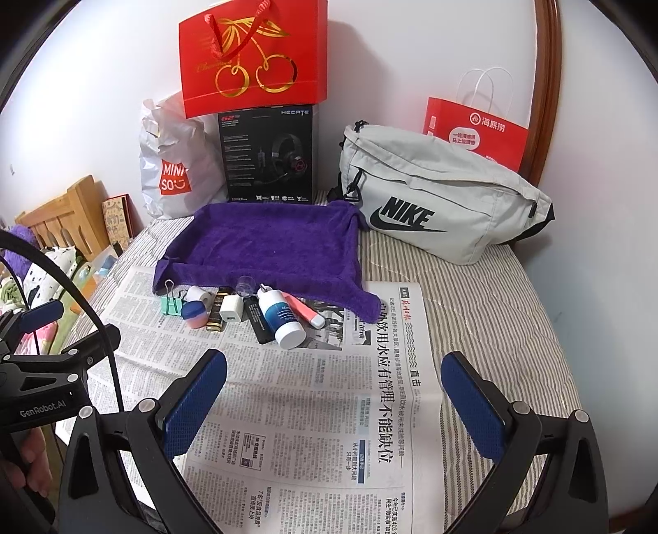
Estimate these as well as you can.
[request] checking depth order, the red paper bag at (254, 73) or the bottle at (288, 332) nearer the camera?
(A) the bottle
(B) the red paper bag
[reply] (A)
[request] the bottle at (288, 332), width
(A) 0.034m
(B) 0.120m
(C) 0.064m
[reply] (A)
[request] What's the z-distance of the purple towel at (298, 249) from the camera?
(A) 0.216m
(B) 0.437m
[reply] (B)
